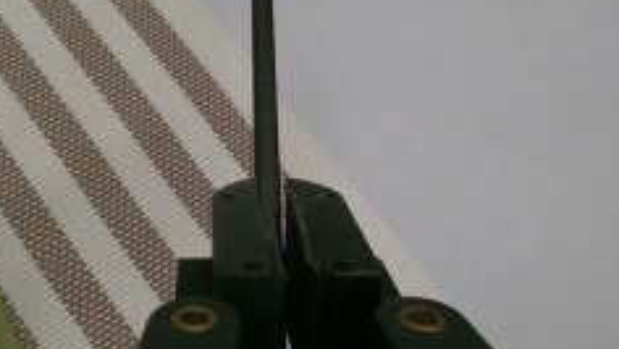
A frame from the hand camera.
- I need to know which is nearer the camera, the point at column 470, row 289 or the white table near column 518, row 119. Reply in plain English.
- The point at column 470, row 289 is closer to the camera.
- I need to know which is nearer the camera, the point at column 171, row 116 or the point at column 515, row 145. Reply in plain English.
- The point at column 171, row 116 is closer to the camera.
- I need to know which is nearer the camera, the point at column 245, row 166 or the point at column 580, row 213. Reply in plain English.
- The point at column 245, row 166 is closer to the camera.
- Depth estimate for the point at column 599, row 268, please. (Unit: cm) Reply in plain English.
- That's 20.7 cm.
